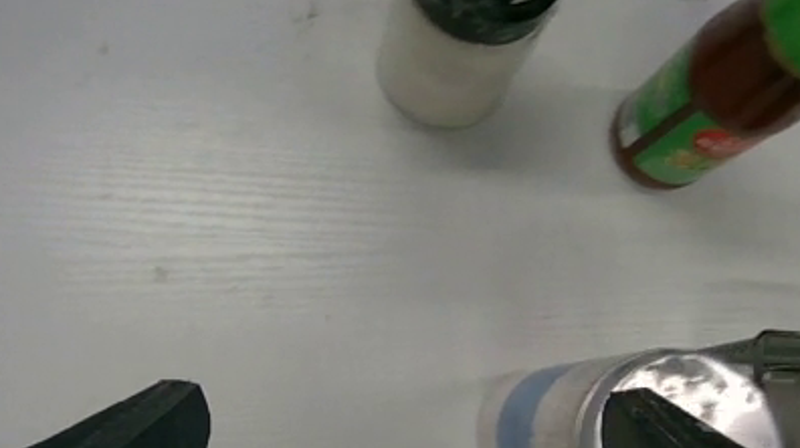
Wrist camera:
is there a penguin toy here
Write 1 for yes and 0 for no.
0
